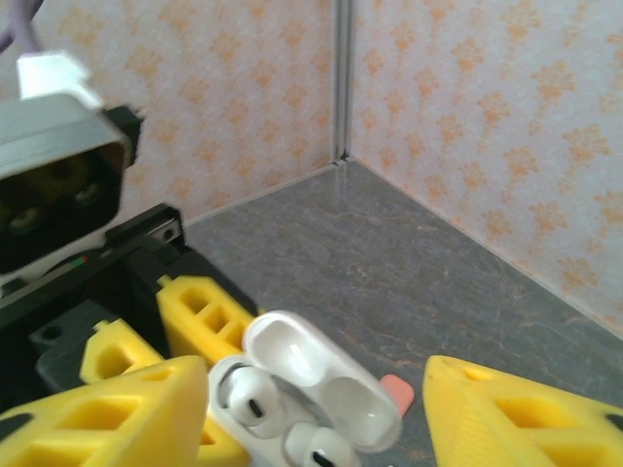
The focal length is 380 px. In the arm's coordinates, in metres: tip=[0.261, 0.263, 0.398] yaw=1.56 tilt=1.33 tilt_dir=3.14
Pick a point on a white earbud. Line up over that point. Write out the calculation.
White earbud: at (310, 447)
Where the gripper would land: (318, 435)
Offset right in the picture ~ -0.003 m
Offset up in the picture ~ -0.004 m
Picture right, in the arm's axes = (cos(yaw), sin(yaw)) = (cos(1.56), sin(1.56)) = (0.011, 1.000)
Picture up, in the arm's axes = (-sin(yaw), cos(yaw)) = (-1.000, 0.011)
Move = offset right * picture right + offset up * picture up = -0.003 * (0.011, 1.000) + (-0.004) * (-1.000, 0.011) = (0.004, -0.003) m
New position = tip + move = (0.261, 0.263) + (0.004, -0.003) = (0.265, 0.260) m
Distance to move = sqrt(0.004**2 + (-0.003)**2) = 0.005 m
Lined up before moving (within 0.02 m)? 0.005 < 0.02, so yes
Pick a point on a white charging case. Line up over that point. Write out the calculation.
White charging case: at (282, 344)
Where the gripper would land: (318, 435)
Offset right in the picture ~ -0.012 m
Offset up in the picture ~ 0.025 m
Picture right, in the arm's axes = (cos(yaw), sin(yaw)) = (cos(1.56), sin(1.56)) = (0.011, 1.000)
Picture up, in the arm's axes = (-sin(yaw), cos(yaw)) = (-1.000, 0.011)
Move = offset right * picture right + offset up * picture up = -0.012 * (0.011, 1.000) + 0.025 * (-1.000, 0.011) = (-0.025, -0.012) m
New position = tip + move = (0.261, 0.263) + (-0.025, -0.012) = (0.236, 0.251) m
Distance to move = sqrt((-0.025)**2 + (-0.012)**2) = 0.028 m
Lined up before moving (within 0.02 m)? 0.028 >= 0.02, so no
